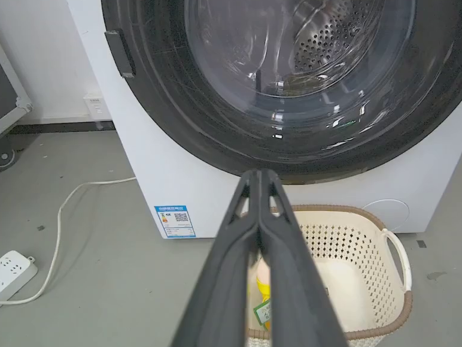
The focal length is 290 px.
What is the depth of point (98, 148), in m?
1.032
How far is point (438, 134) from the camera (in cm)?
49.8
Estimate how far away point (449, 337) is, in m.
0.526
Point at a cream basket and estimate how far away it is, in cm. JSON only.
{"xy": [348, 238], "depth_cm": 59.9}
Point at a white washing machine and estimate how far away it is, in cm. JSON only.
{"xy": [300, 65], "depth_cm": 46.2}
